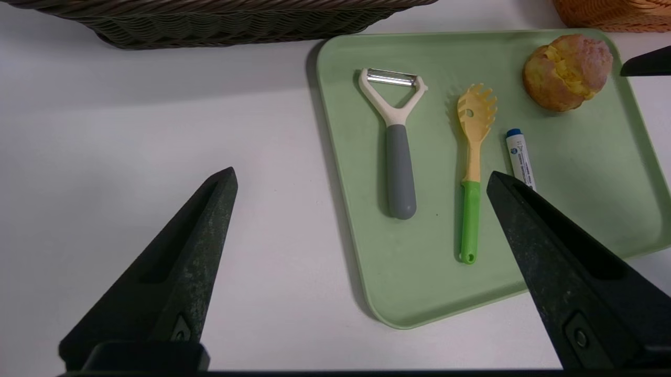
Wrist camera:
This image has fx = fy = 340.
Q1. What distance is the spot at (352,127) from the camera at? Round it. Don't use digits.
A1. Thirty-one centimetres.

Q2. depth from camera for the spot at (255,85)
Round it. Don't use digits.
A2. Thirty centimetres.

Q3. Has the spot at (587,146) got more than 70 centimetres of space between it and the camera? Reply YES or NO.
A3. NO.

